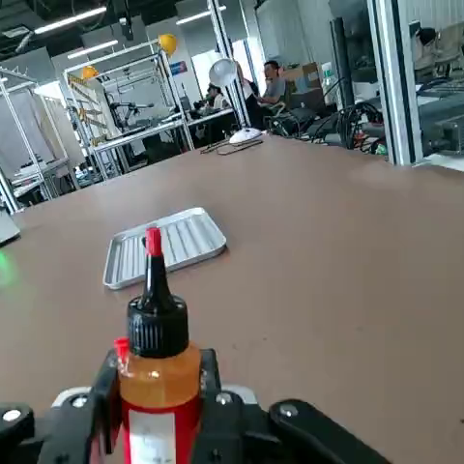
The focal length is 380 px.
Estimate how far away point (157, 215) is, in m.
0.881
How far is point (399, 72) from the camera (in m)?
0.594
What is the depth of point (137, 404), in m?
0.123
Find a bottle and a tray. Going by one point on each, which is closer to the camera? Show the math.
Bottle: at (159, 364), depth: about 12.4 cm
Tray: at (193, 239), depth: about 64.6 cm
Depths: 12.4 < 64.6
Answer: bottle
